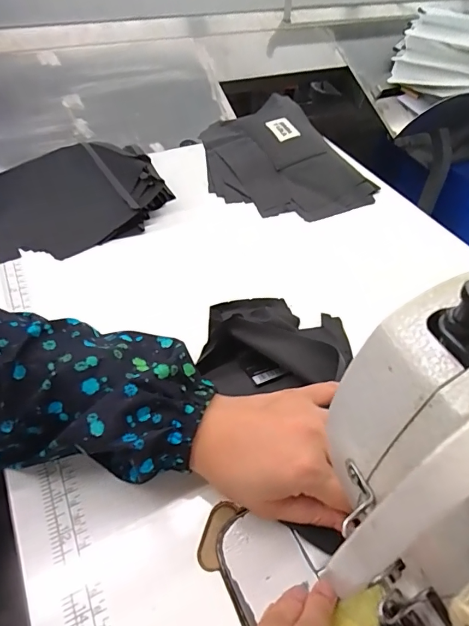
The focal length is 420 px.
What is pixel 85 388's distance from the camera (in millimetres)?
296

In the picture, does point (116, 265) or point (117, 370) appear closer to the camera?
point (117, 370)

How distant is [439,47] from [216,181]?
71.7cm

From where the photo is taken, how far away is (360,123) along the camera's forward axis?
5.306 ft

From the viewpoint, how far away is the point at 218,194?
0.572 m

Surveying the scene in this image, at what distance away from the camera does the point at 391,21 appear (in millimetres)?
1051

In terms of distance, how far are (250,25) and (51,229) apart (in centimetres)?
73.0

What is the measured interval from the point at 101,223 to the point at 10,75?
476 millimetres

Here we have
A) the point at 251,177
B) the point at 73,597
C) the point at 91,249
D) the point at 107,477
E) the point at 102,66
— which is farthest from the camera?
the point at 102,66

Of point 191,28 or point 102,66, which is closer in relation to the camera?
point 102,66

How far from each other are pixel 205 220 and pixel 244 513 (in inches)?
14.32

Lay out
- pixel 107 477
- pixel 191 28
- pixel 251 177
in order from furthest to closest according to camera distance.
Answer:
pixel 191 28 → pixel 251 177 → pixel 107 477

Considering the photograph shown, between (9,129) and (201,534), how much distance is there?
730 millimetres

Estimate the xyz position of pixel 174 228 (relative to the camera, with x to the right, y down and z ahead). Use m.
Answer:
(-0.075, -0.107, 0.535)

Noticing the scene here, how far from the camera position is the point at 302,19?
1.025 meters

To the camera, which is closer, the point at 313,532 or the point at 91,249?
the point at 313,532

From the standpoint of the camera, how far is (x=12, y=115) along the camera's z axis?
0.739 metres

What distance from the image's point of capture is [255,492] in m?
0.278

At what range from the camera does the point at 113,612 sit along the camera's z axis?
26.5 cm

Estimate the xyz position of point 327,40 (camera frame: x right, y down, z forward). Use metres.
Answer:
(0.221, -0.646, 0.983)

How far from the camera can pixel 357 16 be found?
107.9cm

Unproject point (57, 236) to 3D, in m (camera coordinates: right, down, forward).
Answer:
(-0.203, -0.088, 0.501)

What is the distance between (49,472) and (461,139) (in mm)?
1480
